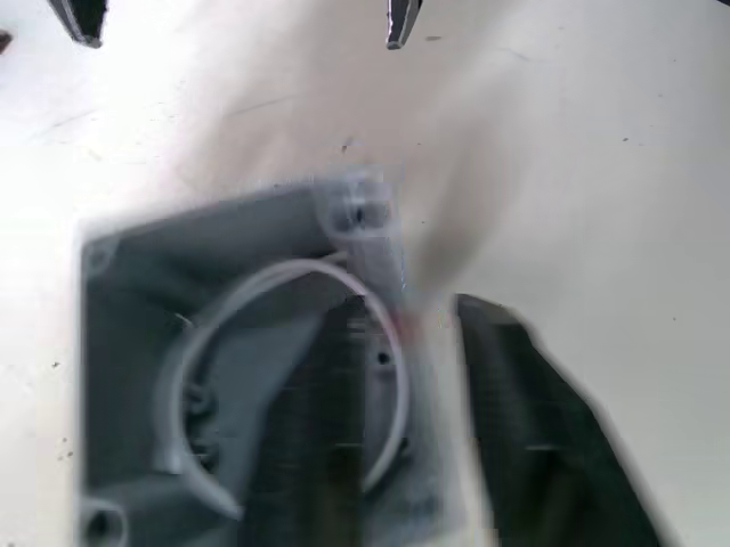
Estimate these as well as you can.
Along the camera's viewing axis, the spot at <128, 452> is 9cm out.
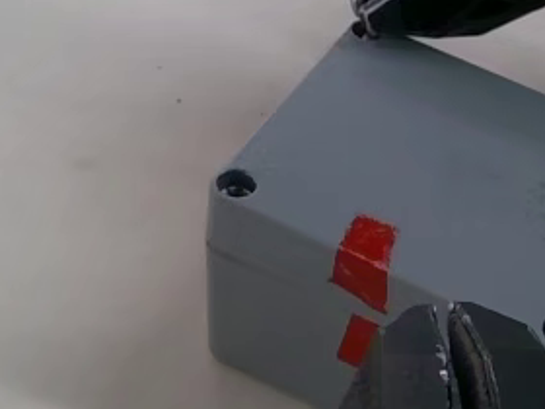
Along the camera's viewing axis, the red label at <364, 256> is 14cm out.
